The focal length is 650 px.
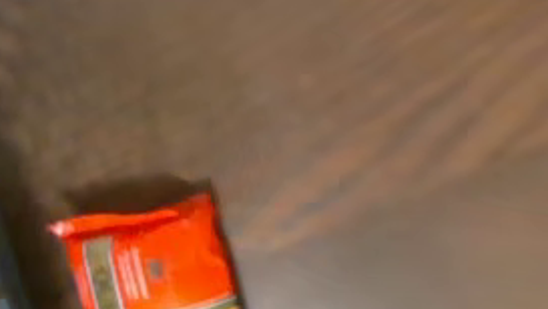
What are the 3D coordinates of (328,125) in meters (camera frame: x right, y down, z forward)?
(0.032, -0.016, 0.375)

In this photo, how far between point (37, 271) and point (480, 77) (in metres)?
0.29

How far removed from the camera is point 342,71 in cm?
37.4

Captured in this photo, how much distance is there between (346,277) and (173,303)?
97 millimetres

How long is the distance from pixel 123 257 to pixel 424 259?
16.7cm

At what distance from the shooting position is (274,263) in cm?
37.9

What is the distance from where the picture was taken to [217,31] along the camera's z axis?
388 millimetres

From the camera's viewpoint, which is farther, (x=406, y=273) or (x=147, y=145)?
(x=147, y=145)

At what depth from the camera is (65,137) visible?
40.4cm

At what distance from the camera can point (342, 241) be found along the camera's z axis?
371 millimetres

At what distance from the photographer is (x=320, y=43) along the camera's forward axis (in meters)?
0.38

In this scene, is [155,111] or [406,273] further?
[155,111]

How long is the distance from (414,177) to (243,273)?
0.11 m

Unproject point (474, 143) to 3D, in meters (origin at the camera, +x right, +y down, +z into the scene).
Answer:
(0.114, -0.006, 0.359)

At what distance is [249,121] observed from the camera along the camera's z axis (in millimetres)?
383

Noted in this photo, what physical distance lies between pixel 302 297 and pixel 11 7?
248mm

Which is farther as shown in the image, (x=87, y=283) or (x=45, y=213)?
(x=45, y=213)

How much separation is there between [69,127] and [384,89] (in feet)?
0.62

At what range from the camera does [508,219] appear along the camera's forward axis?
13.95 inches

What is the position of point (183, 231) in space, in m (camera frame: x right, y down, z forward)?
(-0.048, 0.043, 0.364)

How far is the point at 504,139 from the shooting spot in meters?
0.36
